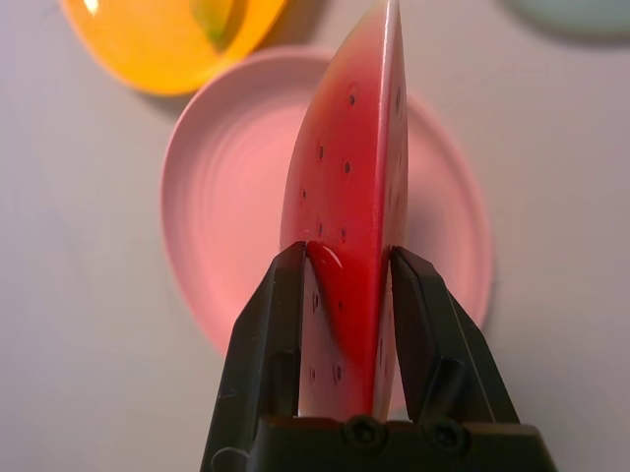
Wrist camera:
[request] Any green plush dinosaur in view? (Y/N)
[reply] N
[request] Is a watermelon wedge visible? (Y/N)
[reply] Y
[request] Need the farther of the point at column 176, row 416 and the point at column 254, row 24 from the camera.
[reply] point at column 176, row 416
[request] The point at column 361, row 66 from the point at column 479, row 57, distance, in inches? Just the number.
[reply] 3.3
